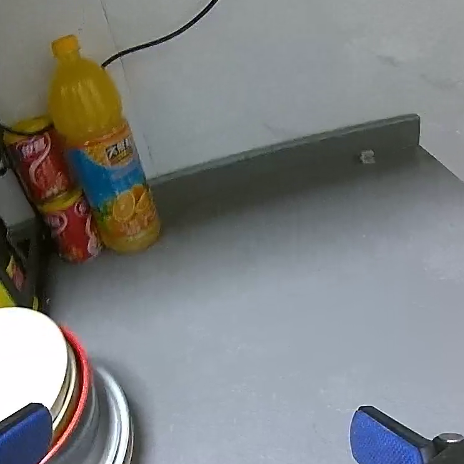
[request] If the camera pans left, will the orange juice bottle seen at <84, 102> drift toward the middle of the frame?
A. no
B. yes
[reply] B. yes
[request] Would turning the camera left swing it away from or toward the white round plate seen at <0, 361>?
A. away from
B. toward
[reply] B. toward
